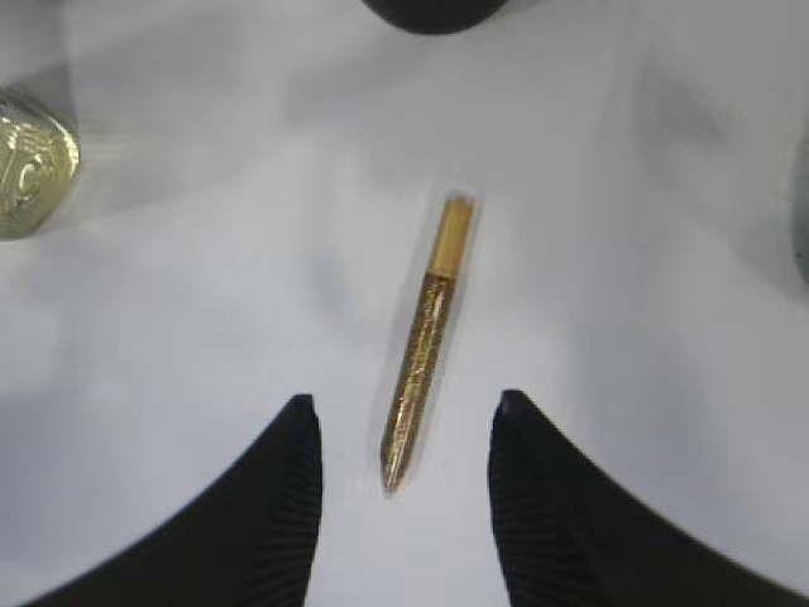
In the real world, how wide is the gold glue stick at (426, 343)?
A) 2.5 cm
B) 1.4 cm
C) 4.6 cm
B
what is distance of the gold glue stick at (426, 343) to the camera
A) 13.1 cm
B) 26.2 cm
B
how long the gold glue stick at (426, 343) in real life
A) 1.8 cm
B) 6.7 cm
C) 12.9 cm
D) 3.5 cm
C
